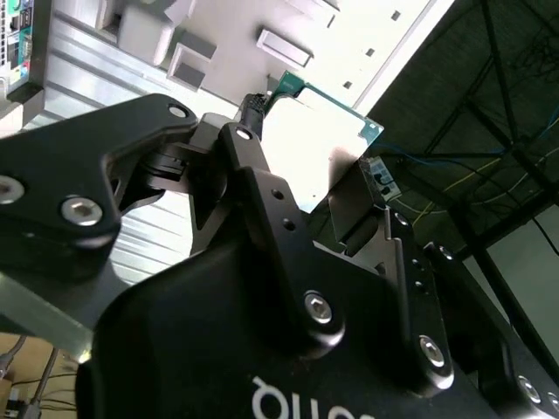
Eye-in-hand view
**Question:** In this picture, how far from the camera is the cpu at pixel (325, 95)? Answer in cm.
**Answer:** I'd say 13.3 cm.

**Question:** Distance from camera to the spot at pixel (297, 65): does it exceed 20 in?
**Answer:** No

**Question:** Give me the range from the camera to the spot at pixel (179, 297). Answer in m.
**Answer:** It's roughly 0.064 m from the lens.

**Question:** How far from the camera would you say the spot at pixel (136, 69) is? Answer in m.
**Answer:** It's roughly 0.371 m from the lens.

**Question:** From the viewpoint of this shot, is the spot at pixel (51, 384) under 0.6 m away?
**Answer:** No

